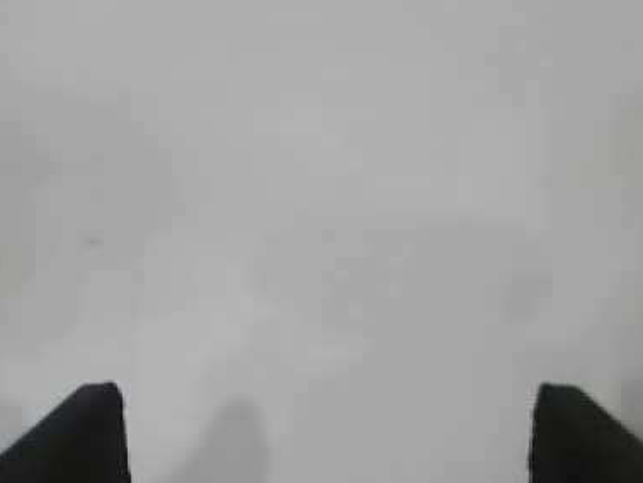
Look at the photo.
the spot at x=108, y=443 z distance from camera (inches):
4.4
the spot at x=579, y=451 depth from viewpoint (inches):
4.1
range the spot at x=346, y=252 to the spot at x=346, y=405 (inches):
1.9
farther from lens, the spot at x=346, y=405 or the spot at x=99, y=429:
spot at x=346, y=405
